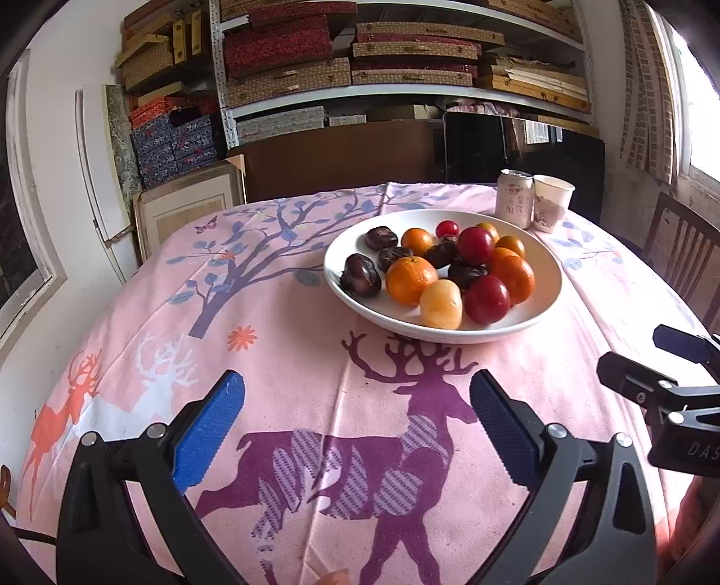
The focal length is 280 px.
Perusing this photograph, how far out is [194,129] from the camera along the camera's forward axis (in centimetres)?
98.8

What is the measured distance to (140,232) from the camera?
1.058 metres

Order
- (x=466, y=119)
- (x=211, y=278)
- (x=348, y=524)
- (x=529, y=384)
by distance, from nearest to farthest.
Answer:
1. (x=348, y=524)
2. (x=529, y=384)
3. (x=211, y=278)
4. (x=466, y=119)

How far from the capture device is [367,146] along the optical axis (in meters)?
1.035

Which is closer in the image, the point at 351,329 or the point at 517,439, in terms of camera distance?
the point at 517,439

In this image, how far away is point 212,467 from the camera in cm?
14.5

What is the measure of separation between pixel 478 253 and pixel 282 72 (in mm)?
1130

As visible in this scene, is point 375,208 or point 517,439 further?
point 375,208

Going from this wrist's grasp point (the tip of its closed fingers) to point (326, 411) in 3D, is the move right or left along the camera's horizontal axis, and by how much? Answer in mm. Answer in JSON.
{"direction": "left", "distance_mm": 21}

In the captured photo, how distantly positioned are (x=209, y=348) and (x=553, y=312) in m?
0.346

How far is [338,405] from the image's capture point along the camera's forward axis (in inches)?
7.27

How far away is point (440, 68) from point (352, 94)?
1.412ft

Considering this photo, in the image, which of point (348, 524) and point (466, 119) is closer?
point (348, 524)

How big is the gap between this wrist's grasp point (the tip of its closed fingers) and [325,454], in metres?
0.073

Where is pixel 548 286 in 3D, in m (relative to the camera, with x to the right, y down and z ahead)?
(0.194, -0.009, 0.231)

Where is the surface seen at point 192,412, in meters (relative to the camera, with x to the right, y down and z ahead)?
(-0.054, 0.039, 0.074)

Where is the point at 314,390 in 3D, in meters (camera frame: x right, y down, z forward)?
(-0.031, 0.070, 0.196)

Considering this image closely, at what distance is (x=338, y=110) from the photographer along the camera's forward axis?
41.83 inches

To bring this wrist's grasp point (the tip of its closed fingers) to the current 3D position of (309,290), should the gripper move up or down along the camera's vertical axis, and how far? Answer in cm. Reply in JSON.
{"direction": "up", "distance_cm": 4.2}

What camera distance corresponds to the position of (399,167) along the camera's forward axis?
1075mm

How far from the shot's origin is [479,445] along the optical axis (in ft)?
0.478

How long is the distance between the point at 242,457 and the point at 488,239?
280 mm

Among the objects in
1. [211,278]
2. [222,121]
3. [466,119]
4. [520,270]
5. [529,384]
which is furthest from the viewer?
[222,121]

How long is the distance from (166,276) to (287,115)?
0.985 m

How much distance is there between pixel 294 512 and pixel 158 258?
0.481 metres

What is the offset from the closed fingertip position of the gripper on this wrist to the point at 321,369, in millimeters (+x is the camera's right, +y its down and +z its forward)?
(-28, 23, 81)

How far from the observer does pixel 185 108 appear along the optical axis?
1011mm
